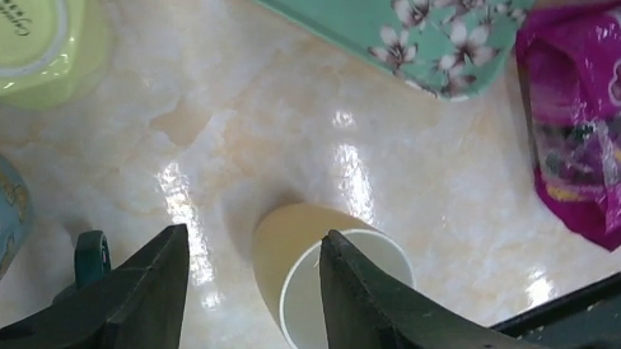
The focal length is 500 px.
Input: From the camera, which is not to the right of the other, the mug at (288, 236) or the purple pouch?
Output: The mug
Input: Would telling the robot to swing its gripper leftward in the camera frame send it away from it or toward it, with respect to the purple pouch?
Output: Away from it
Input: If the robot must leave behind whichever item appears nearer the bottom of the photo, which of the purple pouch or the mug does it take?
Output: The purple pouch
